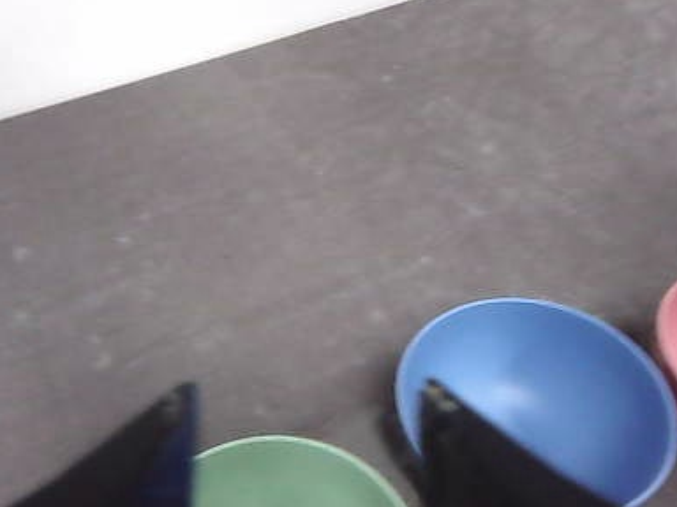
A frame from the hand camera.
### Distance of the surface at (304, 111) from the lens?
782 millimetres.

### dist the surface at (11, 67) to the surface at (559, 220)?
523 millimetres.

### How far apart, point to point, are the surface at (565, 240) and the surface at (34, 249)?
428 millimetres.

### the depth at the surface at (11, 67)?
754 millimetres.

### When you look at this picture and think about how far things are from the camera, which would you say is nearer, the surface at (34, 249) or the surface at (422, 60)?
The surface at (34, 249).

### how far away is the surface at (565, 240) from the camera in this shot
647 millimetres.

